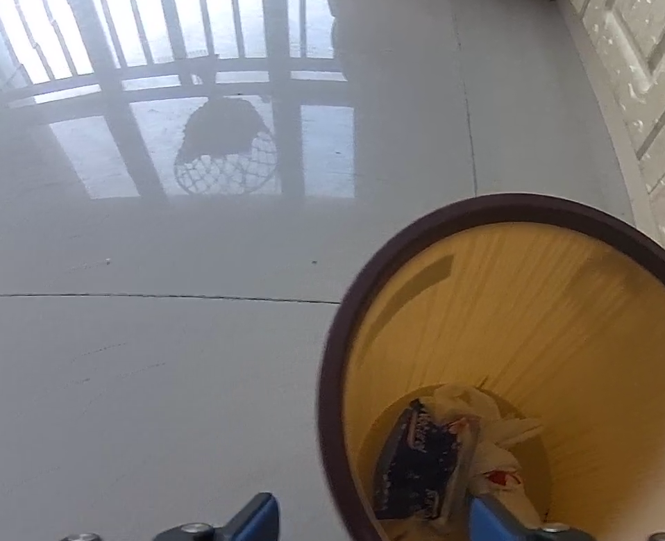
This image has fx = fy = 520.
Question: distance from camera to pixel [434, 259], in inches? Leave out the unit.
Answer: 11.7

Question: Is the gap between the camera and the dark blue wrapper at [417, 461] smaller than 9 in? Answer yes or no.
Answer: no

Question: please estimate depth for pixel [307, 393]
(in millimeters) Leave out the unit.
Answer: 500

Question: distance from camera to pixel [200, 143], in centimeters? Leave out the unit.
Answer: 68.2

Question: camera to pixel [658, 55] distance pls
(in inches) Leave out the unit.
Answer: 20.7

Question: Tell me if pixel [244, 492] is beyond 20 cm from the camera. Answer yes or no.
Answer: yes

